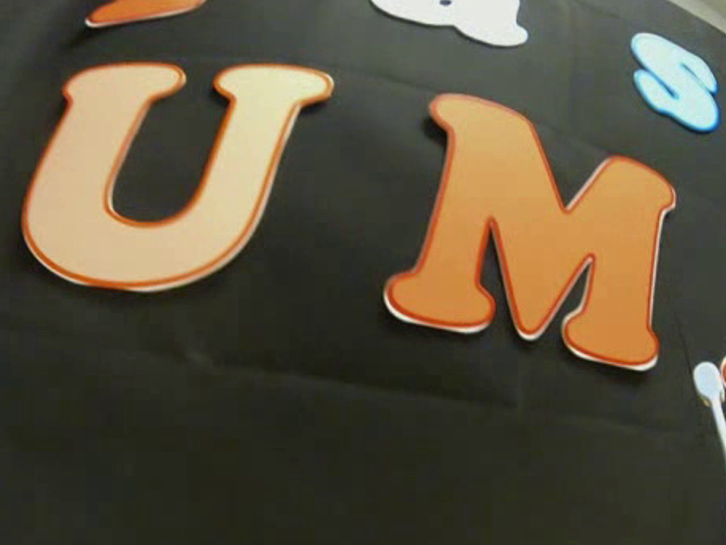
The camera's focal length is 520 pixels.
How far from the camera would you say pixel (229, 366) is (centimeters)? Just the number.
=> 45.5
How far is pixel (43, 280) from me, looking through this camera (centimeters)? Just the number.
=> 43.1
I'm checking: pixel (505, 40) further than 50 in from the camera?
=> No
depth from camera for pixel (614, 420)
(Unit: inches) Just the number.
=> 21.3
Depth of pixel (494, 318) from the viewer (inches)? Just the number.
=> 20.9
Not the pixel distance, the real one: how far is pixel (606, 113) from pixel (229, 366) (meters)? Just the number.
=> 0.617
